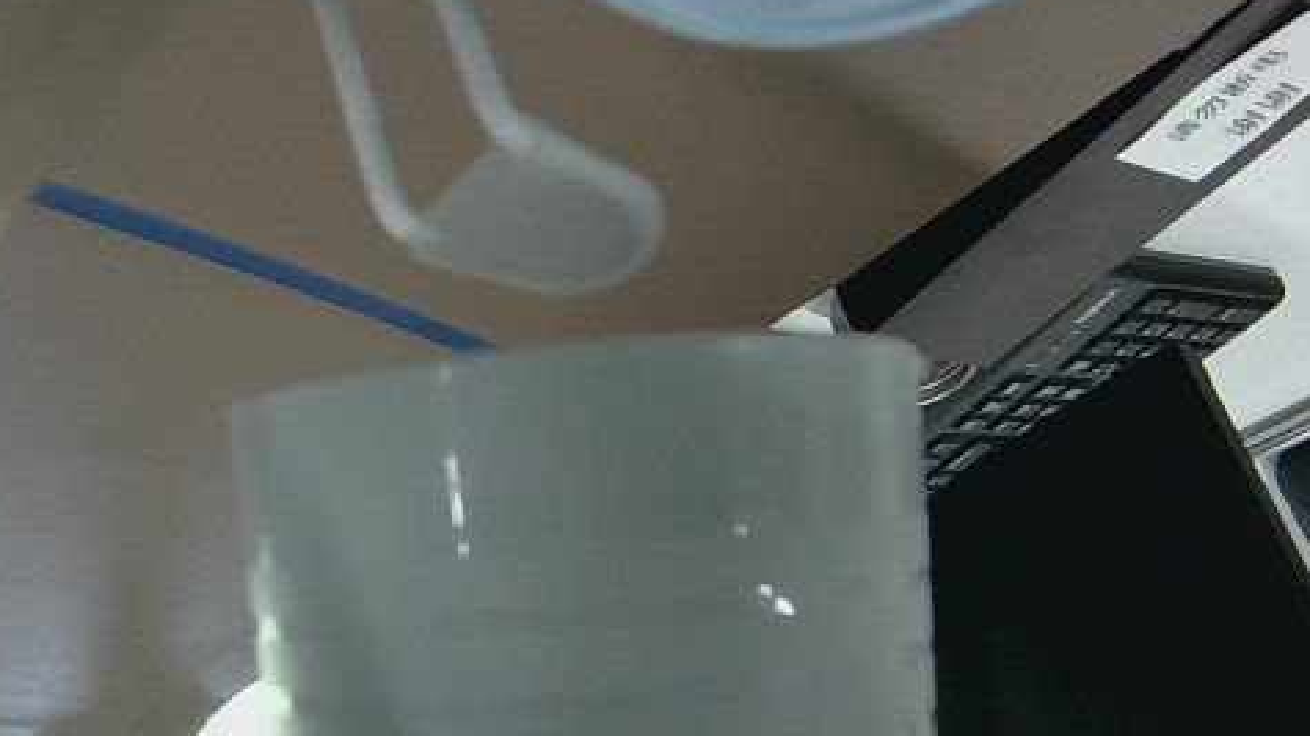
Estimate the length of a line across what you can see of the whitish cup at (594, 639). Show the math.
True span ≈ 5.9 cm
Opposite edges: (258, 652), (931, 628)
Apparent span = √((931 - 258)² + (652 - 628)²) = 673 px
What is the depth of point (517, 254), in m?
0.134
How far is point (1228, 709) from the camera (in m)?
0.402
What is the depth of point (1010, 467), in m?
0.491
